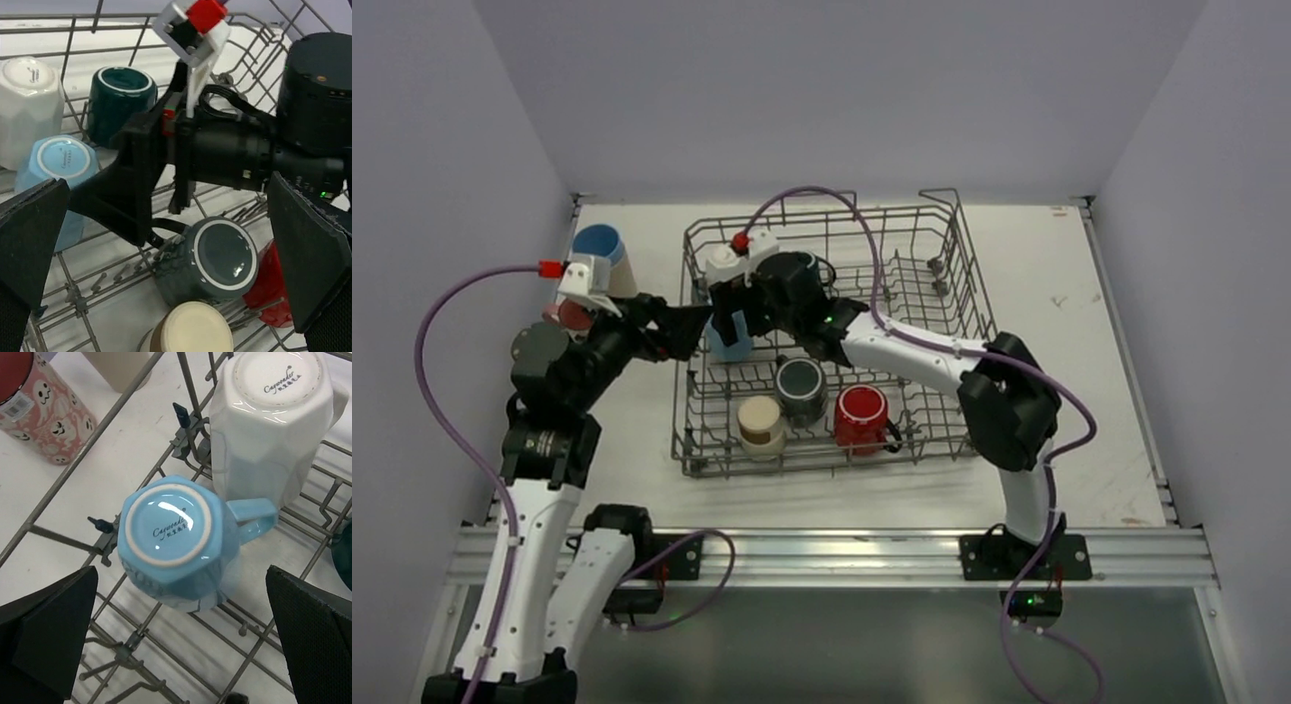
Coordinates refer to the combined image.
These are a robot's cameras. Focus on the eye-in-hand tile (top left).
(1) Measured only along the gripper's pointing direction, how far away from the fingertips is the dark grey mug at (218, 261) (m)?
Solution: 0.064
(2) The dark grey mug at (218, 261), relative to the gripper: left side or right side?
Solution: right
